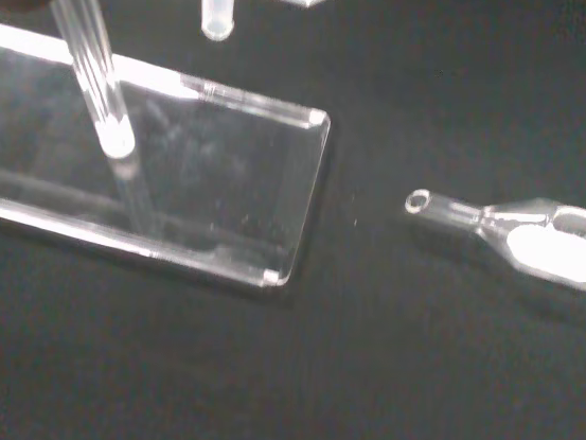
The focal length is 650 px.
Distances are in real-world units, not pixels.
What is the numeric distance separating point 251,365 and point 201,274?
0.161 ft

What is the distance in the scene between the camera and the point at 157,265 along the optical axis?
0.304m

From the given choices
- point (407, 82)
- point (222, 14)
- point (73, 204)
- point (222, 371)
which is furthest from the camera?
point (407, 82)

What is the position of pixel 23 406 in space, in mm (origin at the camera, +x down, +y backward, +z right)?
(80, -275, -114)

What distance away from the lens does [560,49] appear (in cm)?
37.5

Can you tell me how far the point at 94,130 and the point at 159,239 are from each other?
67 millimetres

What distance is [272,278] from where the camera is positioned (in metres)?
0.307

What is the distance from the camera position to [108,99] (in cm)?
28.0

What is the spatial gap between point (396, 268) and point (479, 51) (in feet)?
0.464

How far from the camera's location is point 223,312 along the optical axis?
11.76 inches

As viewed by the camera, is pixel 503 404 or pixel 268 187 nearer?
pixel 503 404

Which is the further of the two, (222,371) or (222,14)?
(222,371)

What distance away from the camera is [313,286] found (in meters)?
0.307

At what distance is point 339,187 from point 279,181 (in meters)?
0.031

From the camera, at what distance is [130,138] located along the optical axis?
0.317 metres

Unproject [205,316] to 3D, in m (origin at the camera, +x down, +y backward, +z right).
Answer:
(0.045, -0.297, -0.041)

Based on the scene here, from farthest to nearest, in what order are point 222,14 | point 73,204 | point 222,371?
1. point 73,204
2. point 222,371
3. point 222,14

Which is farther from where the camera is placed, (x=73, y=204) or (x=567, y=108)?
(x=567, y=108)

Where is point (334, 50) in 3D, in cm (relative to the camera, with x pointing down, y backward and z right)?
(-9.4, -36.1, 2.3)

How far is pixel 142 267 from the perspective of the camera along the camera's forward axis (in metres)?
0.303

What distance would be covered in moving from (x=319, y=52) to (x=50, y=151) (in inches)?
5.96

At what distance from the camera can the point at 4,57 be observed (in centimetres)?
33.8

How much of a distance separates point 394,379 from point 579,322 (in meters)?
0.095
